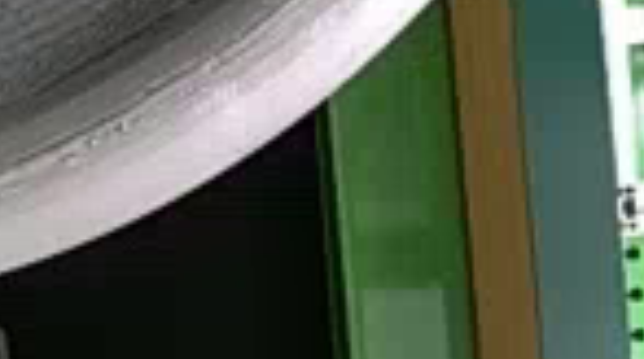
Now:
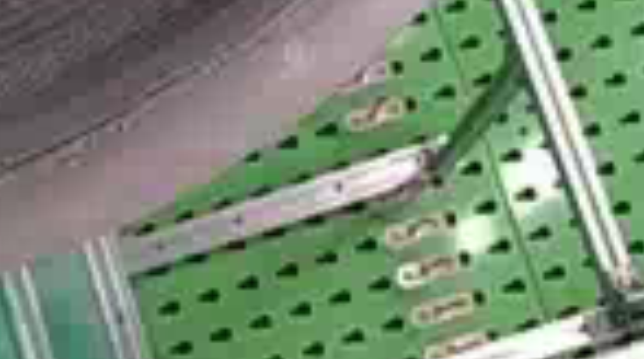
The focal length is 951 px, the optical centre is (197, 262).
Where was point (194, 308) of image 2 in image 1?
hidden
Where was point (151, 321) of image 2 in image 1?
hidden
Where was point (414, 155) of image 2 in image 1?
out of view
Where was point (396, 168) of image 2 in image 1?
out of view
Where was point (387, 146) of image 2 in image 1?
out of view
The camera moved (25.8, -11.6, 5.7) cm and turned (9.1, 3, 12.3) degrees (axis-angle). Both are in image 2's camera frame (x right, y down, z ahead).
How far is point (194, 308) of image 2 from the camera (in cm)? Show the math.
Same point in image 1: hidden, so can't triangulate
Depth ~ 115.1 cm
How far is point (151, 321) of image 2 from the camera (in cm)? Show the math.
Same point in image 1: hidden, so can't triangulate
Depth ~ 115.3 cm
